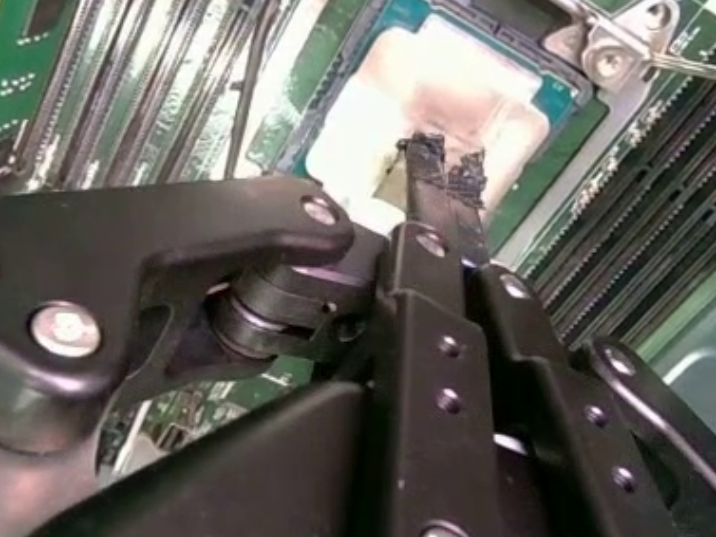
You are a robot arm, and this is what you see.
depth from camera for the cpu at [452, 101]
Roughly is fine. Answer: Roughly 157 millimeters from the viewpoint.
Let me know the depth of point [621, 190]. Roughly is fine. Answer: Roughly 172 millimeters.
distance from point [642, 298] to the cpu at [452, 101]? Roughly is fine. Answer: Roughly 77 millimeters in a straight line.
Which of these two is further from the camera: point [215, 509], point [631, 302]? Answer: Point [631, 302] is farther.
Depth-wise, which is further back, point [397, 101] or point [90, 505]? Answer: Point [397, 101] is the farther one.
